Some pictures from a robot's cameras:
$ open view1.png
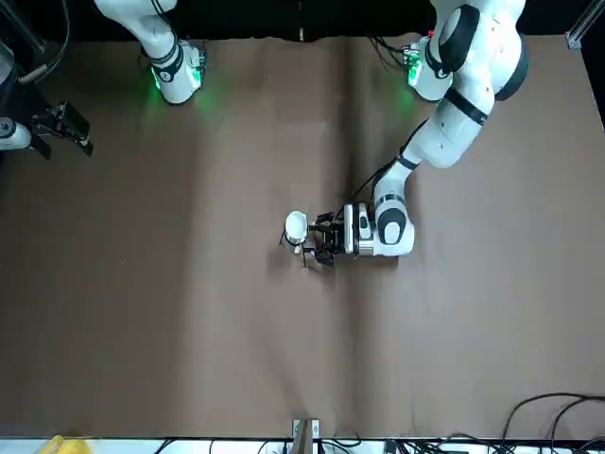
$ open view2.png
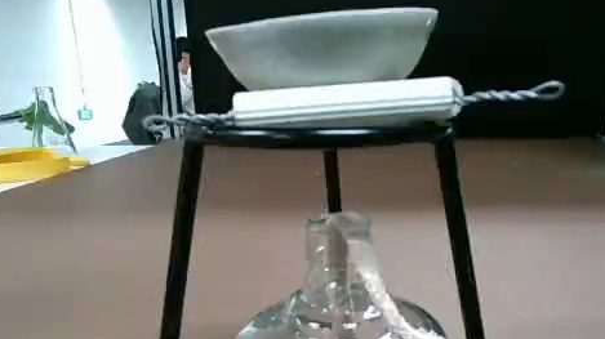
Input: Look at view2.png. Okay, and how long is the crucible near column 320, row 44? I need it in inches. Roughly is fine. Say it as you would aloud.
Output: two inches
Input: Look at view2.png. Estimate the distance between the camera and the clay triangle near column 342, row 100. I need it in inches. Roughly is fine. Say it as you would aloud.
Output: five inches
